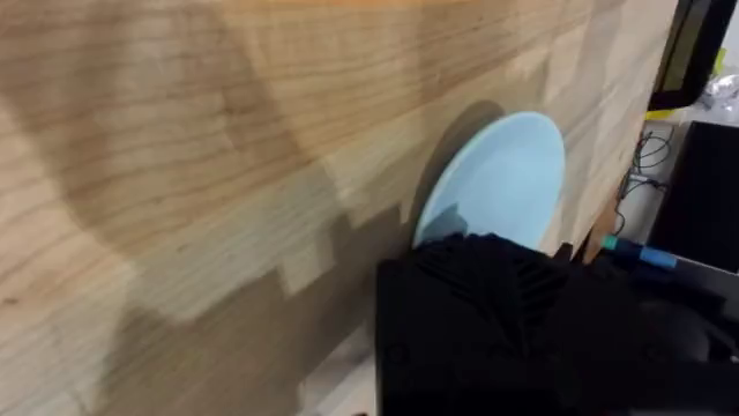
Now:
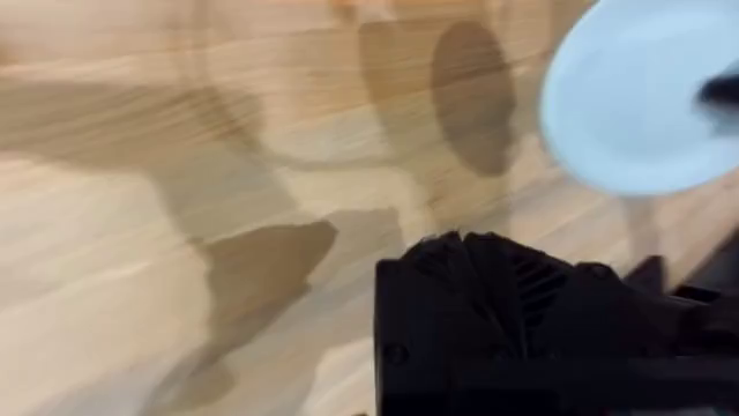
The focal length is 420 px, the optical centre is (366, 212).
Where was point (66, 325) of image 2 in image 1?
out of view
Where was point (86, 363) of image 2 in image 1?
out of view
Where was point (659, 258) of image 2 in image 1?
[570, 243]
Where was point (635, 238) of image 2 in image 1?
[559, 230]
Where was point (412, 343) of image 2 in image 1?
on the gripper
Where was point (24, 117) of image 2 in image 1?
out of view
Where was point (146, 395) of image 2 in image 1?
out of view
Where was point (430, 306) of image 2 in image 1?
on the gripper
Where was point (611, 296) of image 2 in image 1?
on the gripper
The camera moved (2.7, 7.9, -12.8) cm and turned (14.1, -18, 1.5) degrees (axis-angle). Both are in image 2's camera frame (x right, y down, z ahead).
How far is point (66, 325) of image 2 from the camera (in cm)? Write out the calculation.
Same point in image 1: out of view, so can't triangulate
Estimated depth ≈ 18.1 cm
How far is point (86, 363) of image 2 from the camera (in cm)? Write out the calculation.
Same point in image 1: out of view, so can't triangulate
Estimated depth ≈ 18.6 cm
